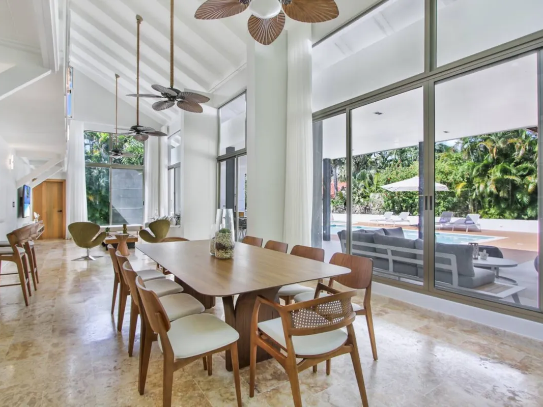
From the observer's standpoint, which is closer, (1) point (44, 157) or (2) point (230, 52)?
(2) point (230, 52)

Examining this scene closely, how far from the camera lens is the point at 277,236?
4535 mm

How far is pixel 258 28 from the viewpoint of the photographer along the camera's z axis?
2347 mm

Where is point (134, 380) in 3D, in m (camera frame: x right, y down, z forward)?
(-0.89, 1.14, 1.86)

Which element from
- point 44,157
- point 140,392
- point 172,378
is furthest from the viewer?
point 44,157

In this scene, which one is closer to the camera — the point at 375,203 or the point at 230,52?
the point at 375,203

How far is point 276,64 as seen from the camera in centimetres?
449

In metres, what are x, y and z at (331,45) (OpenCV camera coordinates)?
(0.85, -2.27, 4.24)

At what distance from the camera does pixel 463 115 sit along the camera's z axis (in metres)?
2.99

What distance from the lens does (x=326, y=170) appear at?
4354 mm

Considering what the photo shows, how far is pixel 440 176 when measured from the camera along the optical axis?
3.11m

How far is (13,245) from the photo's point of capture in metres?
3.11

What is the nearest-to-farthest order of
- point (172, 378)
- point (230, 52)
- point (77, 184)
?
1. point (172, 378)
2. point (230, 52)
3. point (77, 184)

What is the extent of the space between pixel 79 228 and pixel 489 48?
640 cm

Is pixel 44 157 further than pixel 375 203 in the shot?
Yes

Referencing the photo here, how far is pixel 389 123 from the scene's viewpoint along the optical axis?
3679 mm

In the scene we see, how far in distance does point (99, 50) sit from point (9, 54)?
5740mm

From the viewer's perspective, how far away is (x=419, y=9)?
10.8ft

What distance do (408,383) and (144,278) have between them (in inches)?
88.6

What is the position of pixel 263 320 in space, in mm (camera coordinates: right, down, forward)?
(-60, 873, 2195)

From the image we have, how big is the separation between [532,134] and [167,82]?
711cm

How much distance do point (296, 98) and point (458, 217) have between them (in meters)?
2.57

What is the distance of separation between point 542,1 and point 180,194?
6.37 metres
